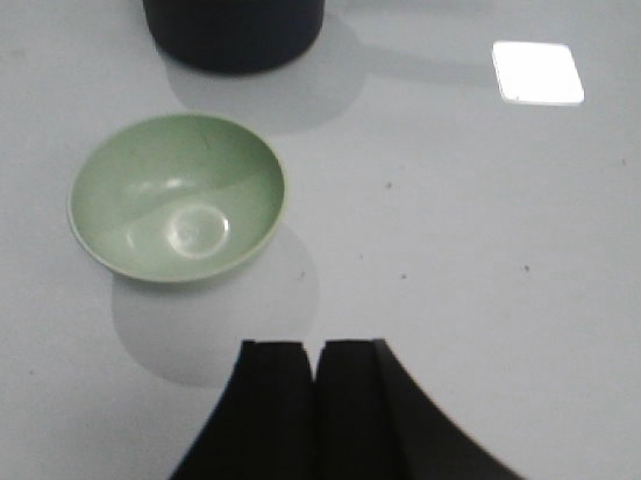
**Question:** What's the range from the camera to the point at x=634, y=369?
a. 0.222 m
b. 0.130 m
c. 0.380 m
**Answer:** c

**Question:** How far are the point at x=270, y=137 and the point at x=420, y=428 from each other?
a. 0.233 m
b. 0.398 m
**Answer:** b

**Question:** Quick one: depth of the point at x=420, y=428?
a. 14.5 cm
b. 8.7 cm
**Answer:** b

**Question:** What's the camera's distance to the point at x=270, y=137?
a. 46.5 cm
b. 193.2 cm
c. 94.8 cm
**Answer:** a

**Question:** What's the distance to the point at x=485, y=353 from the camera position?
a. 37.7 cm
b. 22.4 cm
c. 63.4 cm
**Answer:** a

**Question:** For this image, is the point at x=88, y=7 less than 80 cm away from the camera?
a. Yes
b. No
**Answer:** a

